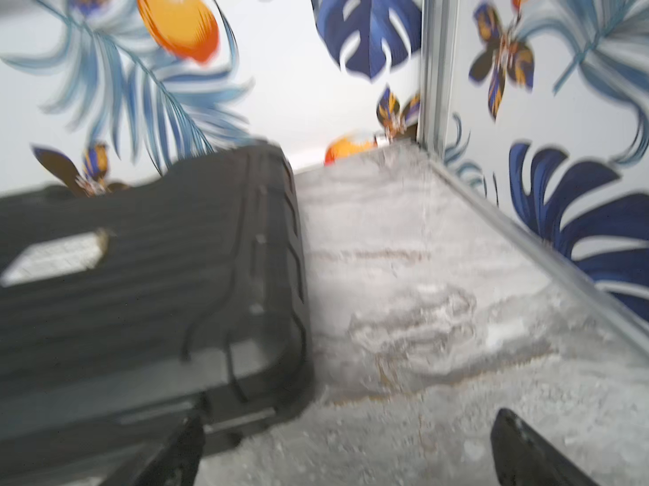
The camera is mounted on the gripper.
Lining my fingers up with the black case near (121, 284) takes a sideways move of 15 cm left.
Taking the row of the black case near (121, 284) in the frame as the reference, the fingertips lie below it.
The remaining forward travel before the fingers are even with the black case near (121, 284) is 10 cm.
